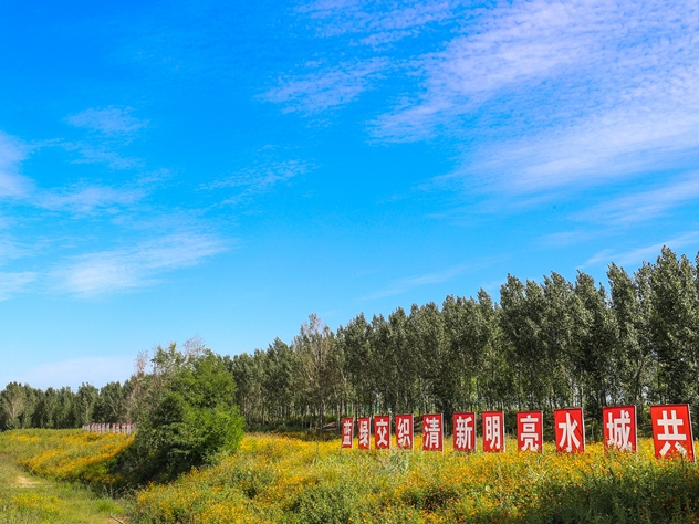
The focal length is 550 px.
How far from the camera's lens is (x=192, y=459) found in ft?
109

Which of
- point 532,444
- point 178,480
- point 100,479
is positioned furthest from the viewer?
point 100,479

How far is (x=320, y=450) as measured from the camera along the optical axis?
100 ft

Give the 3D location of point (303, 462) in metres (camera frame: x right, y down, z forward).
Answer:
(-2.34, 10.12, 27.91)

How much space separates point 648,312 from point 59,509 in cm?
4080

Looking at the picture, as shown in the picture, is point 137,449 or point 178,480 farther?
point 137,449

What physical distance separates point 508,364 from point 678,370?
1774cm

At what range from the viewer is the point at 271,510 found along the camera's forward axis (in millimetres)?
21311

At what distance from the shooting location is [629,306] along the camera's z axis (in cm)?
4396

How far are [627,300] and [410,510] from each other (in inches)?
1361

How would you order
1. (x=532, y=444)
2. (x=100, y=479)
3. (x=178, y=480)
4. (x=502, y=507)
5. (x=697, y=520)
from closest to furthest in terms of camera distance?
(x=697, y=520)
(x=502, y=507)
(x=532, y=444)
(x=178, y=480)
(x=100, y=479)

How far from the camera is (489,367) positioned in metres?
54.9

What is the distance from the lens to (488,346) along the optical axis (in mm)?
51351

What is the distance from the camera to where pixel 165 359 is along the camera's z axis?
5026 cm

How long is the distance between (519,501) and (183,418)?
23114mm

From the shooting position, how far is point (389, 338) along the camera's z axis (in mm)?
61319

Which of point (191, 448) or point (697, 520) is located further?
point (191, 448)

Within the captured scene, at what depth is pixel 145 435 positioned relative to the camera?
38591mm

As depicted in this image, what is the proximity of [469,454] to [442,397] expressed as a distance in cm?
3705

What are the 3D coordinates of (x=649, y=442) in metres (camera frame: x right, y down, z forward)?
(12.18, 7.38, 23.30)

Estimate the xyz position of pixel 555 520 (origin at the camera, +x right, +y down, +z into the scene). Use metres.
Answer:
(4.80, 6.04, 13.27)

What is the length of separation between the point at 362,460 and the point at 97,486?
22385 mm
